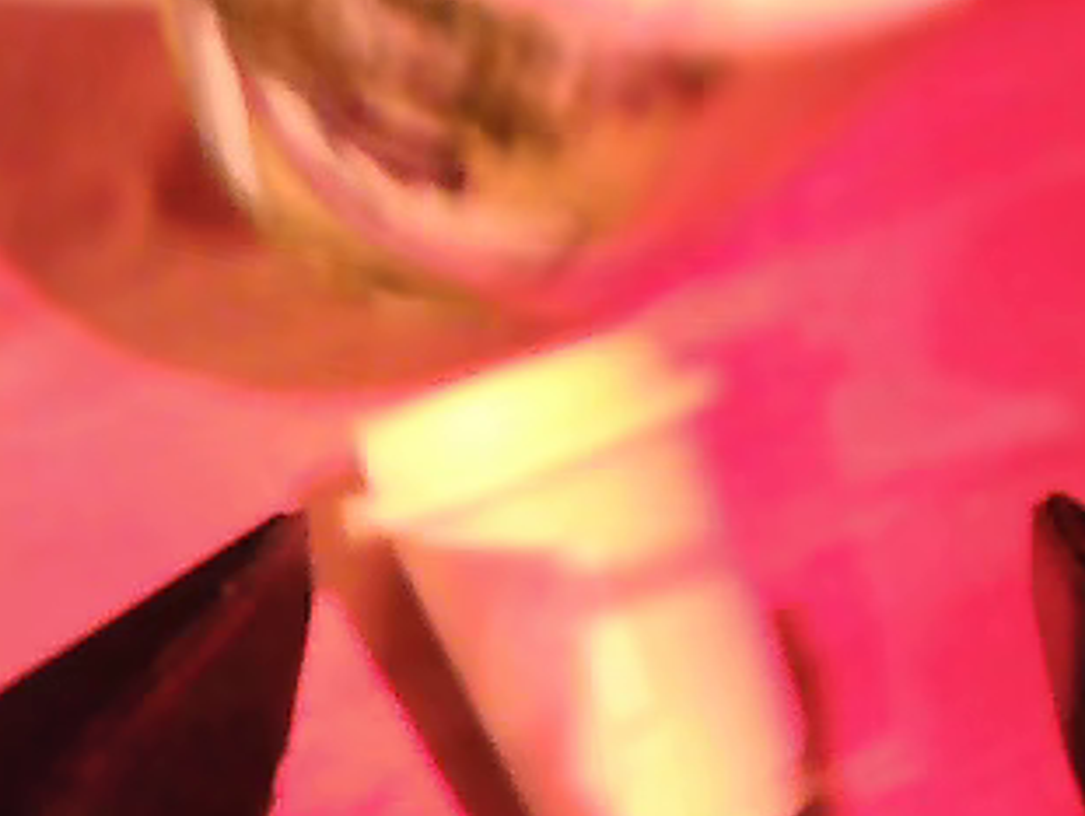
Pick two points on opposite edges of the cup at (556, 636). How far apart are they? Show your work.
Physical size ≈ 2.7 cm
Edge pixels: (455, 670), (744, 574)
Size in the image = sqrt((744 - 455)^2 + (670 - 574)^2) = 305 px
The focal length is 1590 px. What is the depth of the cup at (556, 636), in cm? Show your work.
Distance from the camera = focal length * physical size / size in the image = 1590 * 2.7 / 305 = 14.1 cm
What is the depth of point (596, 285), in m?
0.16
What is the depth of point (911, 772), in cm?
16.1
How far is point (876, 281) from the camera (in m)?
0.18
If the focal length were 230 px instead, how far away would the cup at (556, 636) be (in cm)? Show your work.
Distance from the camera = focal length * physical size / size in the image = 230 * 2.7 / 305 = 2.0 cm
